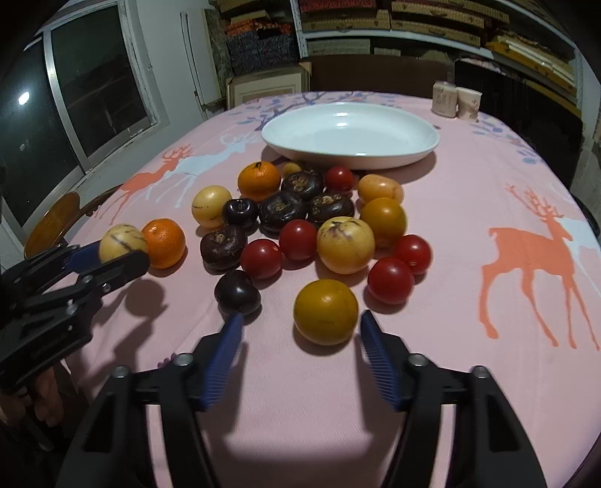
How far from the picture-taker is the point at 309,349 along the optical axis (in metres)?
0.132

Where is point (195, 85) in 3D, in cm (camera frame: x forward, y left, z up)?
(114.1, 73.5, 117.5)

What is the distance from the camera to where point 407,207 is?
0.671ft

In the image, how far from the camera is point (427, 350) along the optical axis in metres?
0.117

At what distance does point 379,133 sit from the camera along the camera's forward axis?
1.044 ft

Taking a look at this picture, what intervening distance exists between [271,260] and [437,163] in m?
0.262

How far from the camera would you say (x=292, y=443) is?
9.3 centimetres

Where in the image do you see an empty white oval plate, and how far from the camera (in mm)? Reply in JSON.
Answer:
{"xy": [351, 133], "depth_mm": 326}

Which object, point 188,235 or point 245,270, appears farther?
point 188,235

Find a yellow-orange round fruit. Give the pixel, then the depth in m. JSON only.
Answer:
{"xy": [325, 312], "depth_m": 0.115}

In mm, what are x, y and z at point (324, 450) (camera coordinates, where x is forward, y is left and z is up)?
(89, -12, -102)

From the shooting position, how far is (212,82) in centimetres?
124.6

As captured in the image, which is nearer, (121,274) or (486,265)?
(121,274)

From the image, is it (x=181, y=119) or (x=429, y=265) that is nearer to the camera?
(x=429, y=265)

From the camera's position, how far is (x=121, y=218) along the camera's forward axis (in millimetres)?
265

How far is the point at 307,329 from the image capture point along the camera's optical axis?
12.0cm

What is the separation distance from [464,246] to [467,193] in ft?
0.301

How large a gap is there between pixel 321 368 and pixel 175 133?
161.5 centimetres

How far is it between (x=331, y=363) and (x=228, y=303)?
0.238 feet
